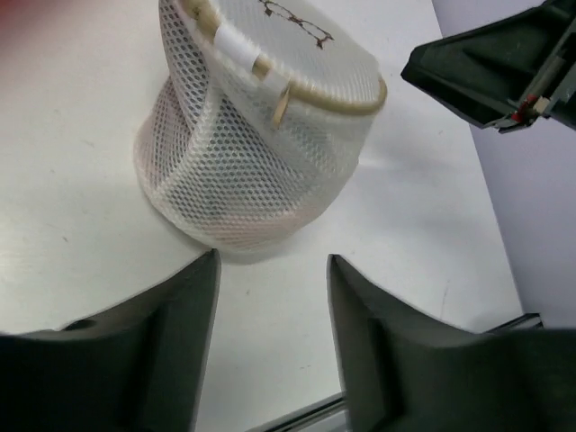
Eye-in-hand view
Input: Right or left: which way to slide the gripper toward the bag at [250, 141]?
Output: left
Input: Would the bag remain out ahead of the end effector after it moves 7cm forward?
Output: Yes.
